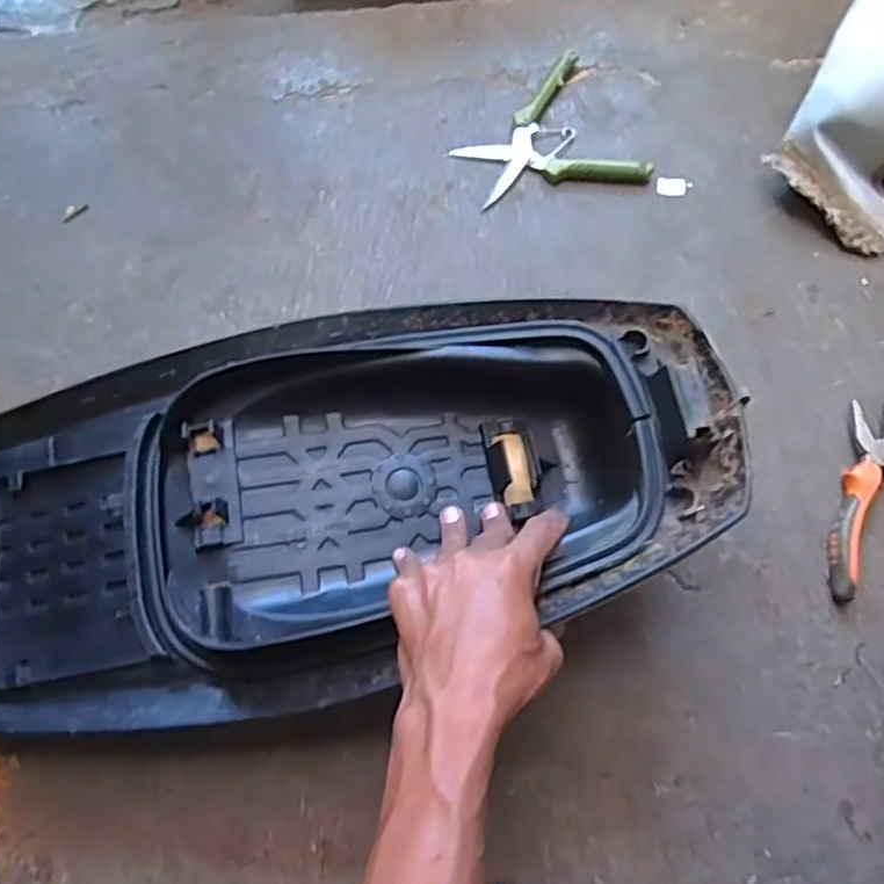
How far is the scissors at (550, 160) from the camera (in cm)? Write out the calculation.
Edges: (449, 153), (577, 65)
Real span parallel to the image plane: about 14.6 cm
Span in the image = sqrt((577 - 449)^2 + (153 - 65)^2) = 155 px
Focal length: about 730 px
Distance from the camera = focal length * real span / span in the image = 730 * 14.6 / 155 = 68.8 cm
